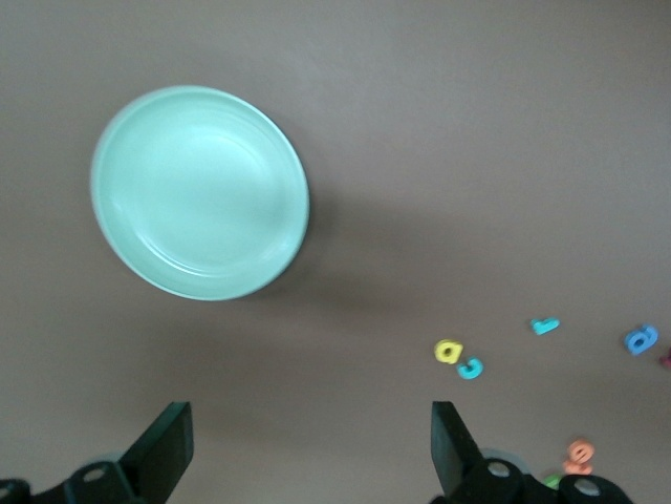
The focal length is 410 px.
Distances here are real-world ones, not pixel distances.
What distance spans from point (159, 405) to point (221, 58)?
379 millimetres

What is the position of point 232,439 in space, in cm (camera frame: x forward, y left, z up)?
(48.0, 12.6, -21.7)

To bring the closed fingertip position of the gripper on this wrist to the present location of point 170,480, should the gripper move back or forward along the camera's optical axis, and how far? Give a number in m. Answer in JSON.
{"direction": "back", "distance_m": 0.033}

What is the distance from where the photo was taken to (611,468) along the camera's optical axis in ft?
1.649

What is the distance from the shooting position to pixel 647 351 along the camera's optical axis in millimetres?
459

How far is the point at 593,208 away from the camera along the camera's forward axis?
412 mm

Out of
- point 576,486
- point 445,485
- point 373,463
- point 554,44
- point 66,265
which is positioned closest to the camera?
point 576,486

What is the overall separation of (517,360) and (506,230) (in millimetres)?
153

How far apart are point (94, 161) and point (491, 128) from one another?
0.370 meters

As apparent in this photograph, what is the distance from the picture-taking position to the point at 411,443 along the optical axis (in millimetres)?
487

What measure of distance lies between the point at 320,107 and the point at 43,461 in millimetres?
522

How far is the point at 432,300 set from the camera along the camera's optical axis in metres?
0.437

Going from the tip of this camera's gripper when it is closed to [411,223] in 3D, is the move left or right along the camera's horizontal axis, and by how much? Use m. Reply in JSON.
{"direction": "right", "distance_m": 0.084}

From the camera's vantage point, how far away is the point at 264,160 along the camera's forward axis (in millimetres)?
387

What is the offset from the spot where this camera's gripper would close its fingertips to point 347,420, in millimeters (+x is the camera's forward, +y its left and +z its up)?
(311, -21, -130)

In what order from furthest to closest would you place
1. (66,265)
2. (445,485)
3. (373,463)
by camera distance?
(373,463)
(66,265)
(445,485)

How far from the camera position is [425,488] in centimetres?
50.5

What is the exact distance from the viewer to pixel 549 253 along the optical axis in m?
0.425

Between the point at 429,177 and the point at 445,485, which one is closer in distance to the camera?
the point at 445,485

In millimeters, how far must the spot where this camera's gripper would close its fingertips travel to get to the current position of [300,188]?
255

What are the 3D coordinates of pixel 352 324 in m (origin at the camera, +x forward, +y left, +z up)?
(0.442, -0.015, -0.074)

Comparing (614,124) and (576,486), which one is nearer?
(576,486)

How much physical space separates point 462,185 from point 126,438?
477 mm

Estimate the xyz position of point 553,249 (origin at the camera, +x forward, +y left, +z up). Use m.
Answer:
(0.424, -0.225, 0.008)

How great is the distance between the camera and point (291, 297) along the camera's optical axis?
43.2cm

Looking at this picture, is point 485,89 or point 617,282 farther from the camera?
point 617,282

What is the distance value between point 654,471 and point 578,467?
0.099 m
